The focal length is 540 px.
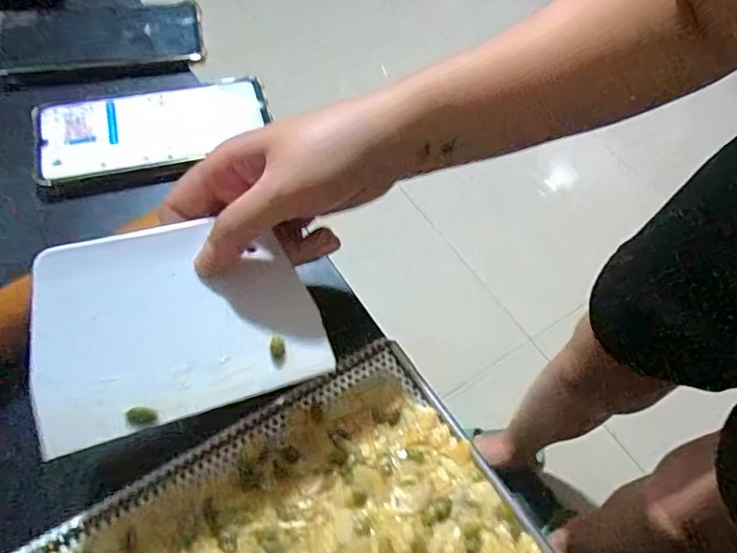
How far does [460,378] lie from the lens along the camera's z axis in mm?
1154

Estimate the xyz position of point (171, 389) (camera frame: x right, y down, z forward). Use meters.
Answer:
(-0.090, 0.052, 0.249)

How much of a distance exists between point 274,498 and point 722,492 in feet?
1.596

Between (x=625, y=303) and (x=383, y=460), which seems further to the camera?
(x=625, y=303)

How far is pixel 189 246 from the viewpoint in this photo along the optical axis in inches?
10.68

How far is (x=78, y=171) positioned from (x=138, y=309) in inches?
6.90

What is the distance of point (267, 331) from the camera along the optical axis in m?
0.269

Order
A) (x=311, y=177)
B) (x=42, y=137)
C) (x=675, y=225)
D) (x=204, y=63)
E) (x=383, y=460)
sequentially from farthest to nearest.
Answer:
(x=675, y=225) → (x=204, y=63) → (x=42, y=137) → (x=383, y=460) → (x=311, y=177)

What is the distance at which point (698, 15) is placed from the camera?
301 mm

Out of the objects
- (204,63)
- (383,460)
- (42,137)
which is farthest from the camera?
(204,63)

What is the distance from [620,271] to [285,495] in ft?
1.560

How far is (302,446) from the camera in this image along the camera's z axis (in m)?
0.297

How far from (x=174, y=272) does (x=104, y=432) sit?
7.9 centimetres

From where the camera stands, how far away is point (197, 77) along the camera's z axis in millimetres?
454

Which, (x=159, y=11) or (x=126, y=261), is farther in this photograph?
(x=159, y=11)

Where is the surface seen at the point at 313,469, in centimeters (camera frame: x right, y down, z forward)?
(-2.9, 10.3, 29.1)

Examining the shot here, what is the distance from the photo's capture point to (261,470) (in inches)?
11.40

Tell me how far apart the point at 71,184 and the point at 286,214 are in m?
0.207

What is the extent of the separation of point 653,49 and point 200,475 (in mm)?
343

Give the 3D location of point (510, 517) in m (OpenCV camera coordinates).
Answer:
(0.074, 0.126, 0.285)

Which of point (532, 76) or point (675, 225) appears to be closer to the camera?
point (532, 76)

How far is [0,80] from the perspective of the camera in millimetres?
419

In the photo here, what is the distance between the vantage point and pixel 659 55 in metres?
0.312
